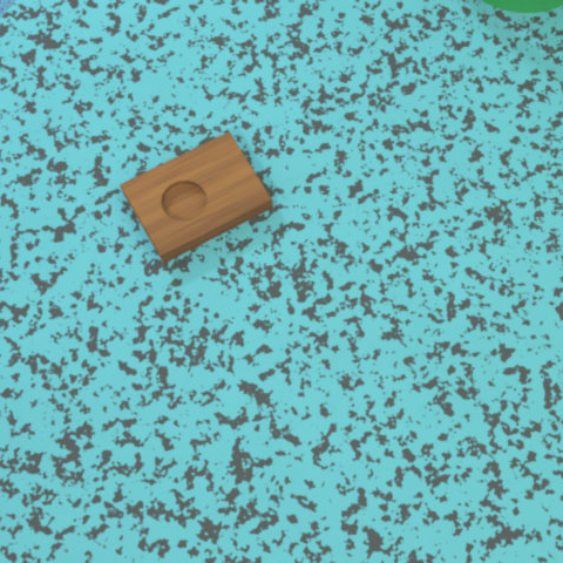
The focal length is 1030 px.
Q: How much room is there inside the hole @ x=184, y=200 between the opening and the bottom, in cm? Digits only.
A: 0.4
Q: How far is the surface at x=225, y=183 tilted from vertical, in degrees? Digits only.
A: 90
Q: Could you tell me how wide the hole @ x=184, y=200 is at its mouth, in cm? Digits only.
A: 2.4
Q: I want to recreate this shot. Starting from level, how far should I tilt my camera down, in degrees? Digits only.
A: 68
